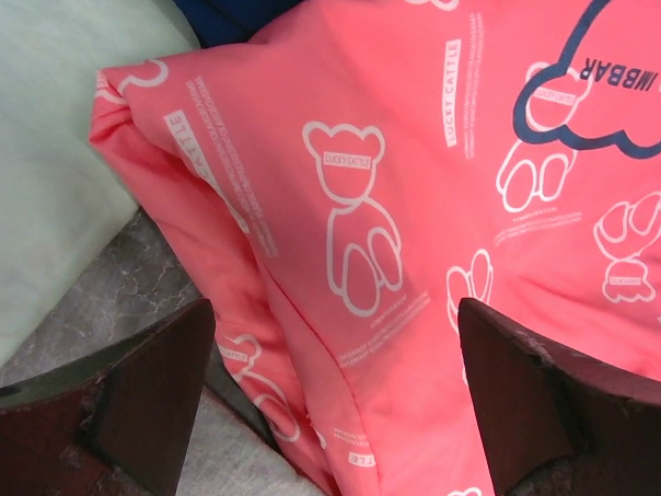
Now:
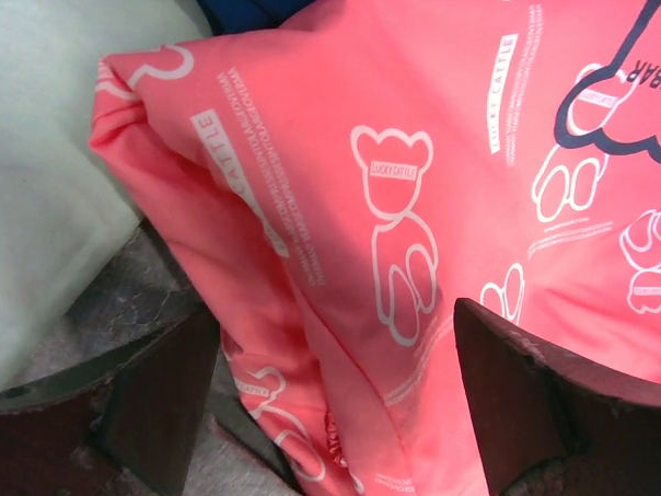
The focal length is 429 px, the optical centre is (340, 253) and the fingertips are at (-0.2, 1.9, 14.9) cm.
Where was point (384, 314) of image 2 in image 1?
[335, 285]
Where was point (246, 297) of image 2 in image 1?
[224, 272]
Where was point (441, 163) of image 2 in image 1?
[397, 155]
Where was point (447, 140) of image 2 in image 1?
[401, 135]
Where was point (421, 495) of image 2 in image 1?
[376, 450]
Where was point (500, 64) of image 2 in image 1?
[449, 66]
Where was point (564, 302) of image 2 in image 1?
[536, 289]
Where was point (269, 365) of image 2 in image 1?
[246, 332]
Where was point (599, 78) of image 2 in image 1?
[550, 76]
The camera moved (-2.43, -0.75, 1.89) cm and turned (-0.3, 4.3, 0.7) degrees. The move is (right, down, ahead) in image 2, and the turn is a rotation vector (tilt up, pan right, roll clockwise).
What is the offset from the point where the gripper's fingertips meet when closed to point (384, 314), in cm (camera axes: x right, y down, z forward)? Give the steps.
Match in image 1: (335, 285)
Lens distortion: small
Corrected for the turn = (335, 285) rotated by (0.3, -4.3, -0.7) degrees = (303, 283)
Disparity in x = 303 - 384 = -81 px
Pixels from centre = 303 - 340 = -37 px
Depth = (focal length * move right - pixels from centre * move ahead) / disparity = (429 * (-2.43) - (-37) * 1.89) / (-81) = (-1042.47 - (-69.93)) / (-81) = -972.54 / (-81) = 12.0 cm
Right of the camera = (x - centre x) * depth / focal length = (384 - 340) * 12.0 / 429 = 1.2 cm
Down from the camera = (y - centre y) * depth / focal length = (314 - 253) * 12.0 / 429 = 1.7 cm
From the fingertips = (right, down, depth) - fingertips = (1.2, 1.7, 12.0) - (-0.2, 1.9, 14.9) = (1.4, -0.2, -2.9) cm
Between the fingers? no
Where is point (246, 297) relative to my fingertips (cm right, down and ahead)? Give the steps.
Match in image 1: (224, 272)
Lens distortion: small
Corrected for the turn = (224, 272) rotated by (0.3, -4.3, -0.7) degrees = (189, 272)
Disparity in x = 189 - 246 = -57 px
Pixels from centre = 189 - 340 = -151 px
Depth = (focal length * move right - pixels from centre * move ahead) / disparity = (429 * (-2.43) - (-151) * 1.89) / (-57) = (-1042.47 - (-285.39)) / (-57) = -757.08 / (-57) = 13.3 cm
Right of the camera = (x - centre x) * depth / focal length = (246 - 340) * 13.3 / 429 = -2.9 cm
Down from the camera = (y - centre y) * depth / focal length = (297 - 253) * 13.3 / 429 = 1.4 cm
From the fingertips = (right, down, depth) - fingertips = (-2.9, 1.4, 13.3) - (-0.2, 1.9, 14.9) = (-2.7, -0.5, -1.6) cm
Between the fingers? maybe
